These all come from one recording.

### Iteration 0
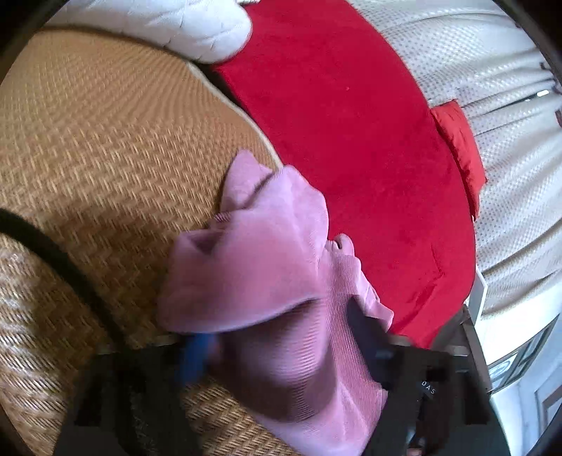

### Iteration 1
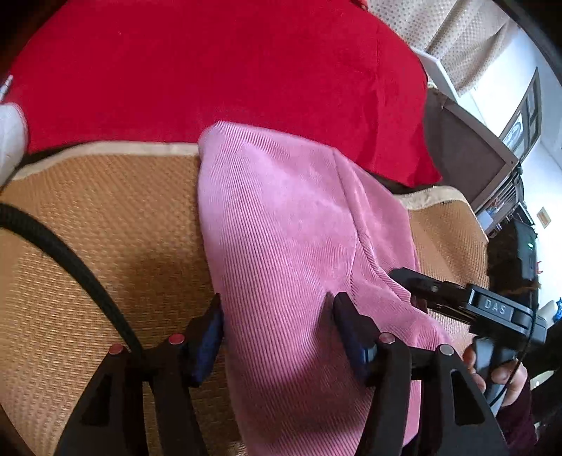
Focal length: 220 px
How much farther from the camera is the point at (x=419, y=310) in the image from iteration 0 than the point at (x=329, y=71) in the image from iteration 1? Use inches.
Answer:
6.3
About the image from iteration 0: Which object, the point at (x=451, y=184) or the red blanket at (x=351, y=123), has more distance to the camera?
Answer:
point at (x=451, y=184)
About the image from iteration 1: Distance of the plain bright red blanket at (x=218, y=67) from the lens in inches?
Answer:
10.9
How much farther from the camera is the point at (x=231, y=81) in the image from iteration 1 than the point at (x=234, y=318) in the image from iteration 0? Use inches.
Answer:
8.6
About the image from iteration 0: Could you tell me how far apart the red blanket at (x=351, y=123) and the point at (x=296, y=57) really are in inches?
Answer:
7.4
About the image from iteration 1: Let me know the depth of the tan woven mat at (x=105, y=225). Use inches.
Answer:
6.7
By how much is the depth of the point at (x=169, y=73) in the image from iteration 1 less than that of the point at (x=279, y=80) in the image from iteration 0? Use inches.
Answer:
3.2
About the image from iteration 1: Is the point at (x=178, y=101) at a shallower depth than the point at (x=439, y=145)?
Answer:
yes
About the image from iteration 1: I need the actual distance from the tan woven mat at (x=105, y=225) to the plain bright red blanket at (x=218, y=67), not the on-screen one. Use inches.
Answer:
12.6
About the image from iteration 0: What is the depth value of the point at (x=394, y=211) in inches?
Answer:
17.6
